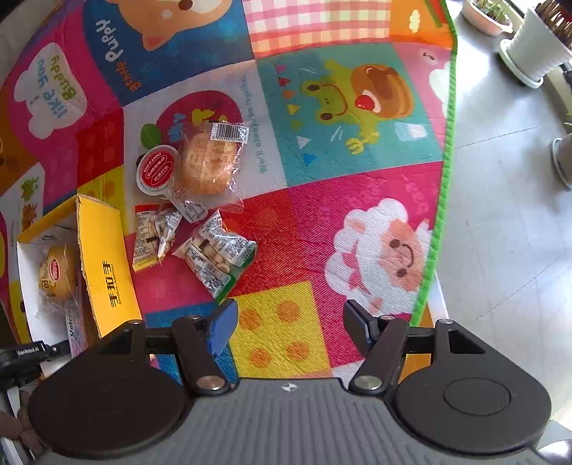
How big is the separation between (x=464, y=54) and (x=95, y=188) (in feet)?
5.25

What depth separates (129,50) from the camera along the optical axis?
0.23 metres

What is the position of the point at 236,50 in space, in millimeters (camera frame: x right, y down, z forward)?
(-69, -249, 278)

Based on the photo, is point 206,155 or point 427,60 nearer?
point 206,155

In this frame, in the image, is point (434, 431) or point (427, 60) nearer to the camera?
point (434, 431)

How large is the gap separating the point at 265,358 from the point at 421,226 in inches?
8.70

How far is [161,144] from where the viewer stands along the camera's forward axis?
0.960 ft

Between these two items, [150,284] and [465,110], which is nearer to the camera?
[150,284]

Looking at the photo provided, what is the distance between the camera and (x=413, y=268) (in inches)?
10.37

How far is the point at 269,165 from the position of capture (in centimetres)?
28.2

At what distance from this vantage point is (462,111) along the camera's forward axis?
33.68 inches

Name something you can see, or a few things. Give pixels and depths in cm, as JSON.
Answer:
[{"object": "play mat", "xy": [358, 222], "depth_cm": 27.0}]

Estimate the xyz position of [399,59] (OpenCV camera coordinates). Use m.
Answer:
(0.156, -0.258, 0.289)

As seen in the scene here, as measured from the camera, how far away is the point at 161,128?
0.29 metres

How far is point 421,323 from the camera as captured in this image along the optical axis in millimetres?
256

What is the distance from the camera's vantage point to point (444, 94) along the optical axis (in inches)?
11.21

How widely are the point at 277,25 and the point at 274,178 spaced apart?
208 mm

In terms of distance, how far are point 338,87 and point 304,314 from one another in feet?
0.89
